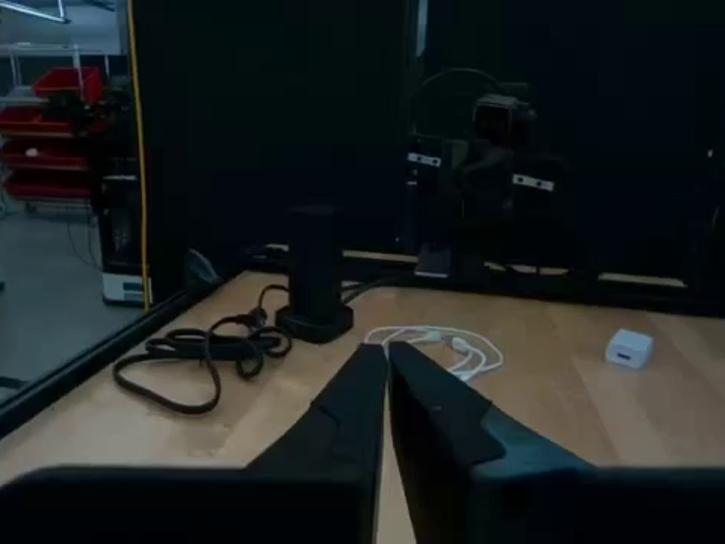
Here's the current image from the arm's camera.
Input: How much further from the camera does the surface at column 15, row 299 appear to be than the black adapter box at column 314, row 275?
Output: 2146 mm
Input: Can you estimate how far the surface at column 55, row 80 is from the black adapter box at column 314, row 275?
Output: 4594 mm
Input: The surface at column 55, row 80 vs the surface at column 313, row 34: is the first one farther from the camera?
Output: yes
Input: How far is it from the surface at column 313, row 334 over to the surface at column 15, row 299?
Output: 2897 mm
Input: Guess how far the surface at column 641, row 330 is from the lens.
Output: 650 mm
